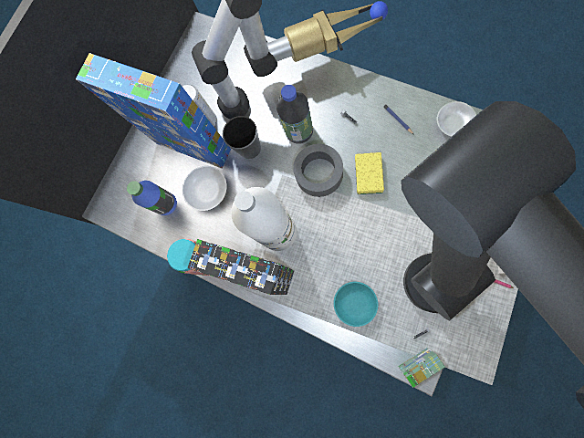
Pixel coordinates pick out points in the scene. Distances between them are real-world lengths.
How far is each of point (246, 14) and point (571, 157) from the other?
1.850 ft

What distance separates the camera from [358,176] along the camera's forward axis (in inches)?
33.64

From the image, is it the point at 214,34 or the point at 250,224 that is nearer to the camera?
the point at 250,224

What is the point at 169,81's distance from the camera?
0.65 metres

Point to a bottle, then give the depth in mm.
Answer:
(152, 197), 824 mm

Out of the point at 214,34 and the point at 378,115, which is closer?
the point at 214,34

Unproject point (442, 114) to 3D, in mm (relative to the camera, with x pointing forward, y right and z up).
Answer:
(868, 348, 242)

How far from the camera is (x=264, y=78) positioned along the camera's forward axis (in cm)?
96.3

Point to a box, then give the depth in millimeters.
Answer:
(241, 268), 671 millimeters

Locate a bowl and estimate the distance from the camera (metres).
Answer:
[203, 188], 0.923 metres

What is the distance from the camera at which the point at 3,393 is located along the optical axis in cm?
155.0

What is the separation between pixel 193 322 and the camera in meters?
1.50

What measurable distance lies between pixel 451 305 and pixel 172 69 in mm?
886

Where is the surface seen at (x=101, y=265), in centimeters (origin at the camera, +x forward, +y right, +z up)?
(160.1, -81.4, -19.7)

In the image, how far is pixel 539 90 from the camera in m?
1.49

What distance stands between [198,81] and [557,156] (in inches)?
34.96

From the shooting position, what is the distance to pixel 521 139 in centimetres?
29.3

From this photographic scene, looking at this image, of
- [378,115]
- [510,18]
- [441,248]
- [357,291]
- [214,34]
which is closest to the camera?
[441,248]

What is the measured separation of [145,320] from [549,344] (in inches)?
59.72

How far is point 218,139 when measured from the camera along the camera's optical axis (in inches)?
33.64
